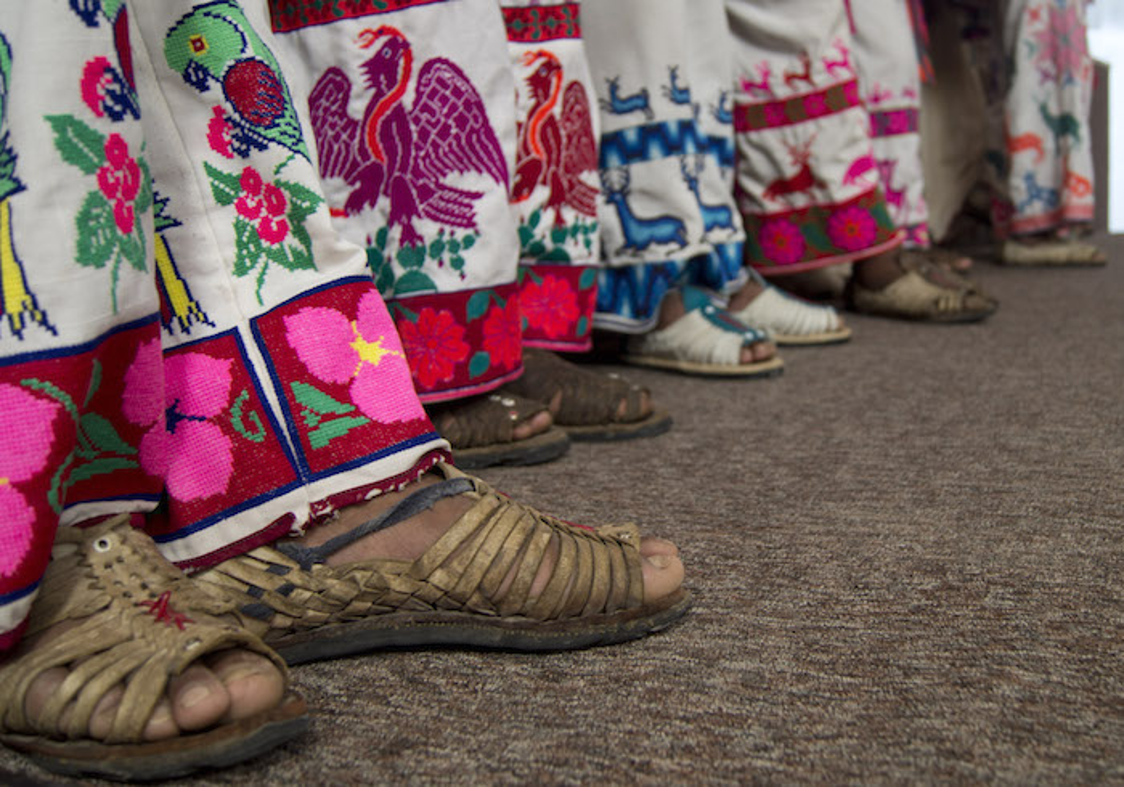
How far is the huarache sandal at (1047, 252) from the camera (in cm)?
232.0
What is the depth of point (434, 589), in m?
0.588
